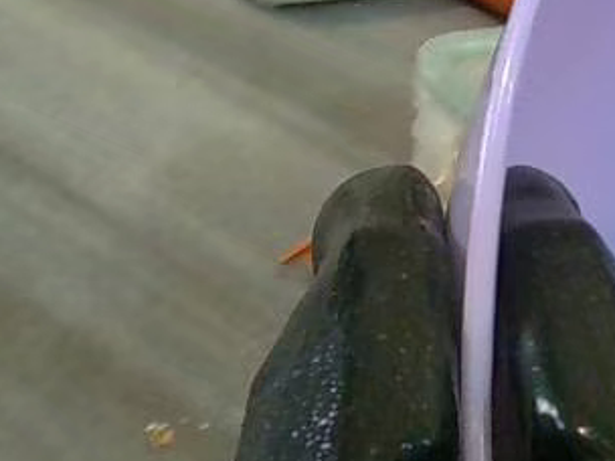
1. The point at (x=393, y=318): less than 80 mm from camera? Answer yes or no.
yes
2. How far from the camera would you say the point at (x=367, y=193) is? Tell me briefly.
I'd estimate 81 mm.
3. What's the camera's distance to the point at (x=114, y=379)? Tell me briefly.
About 196 mm.
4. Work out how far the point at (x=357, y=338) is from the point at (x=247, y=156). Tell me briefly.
approx 216 mm
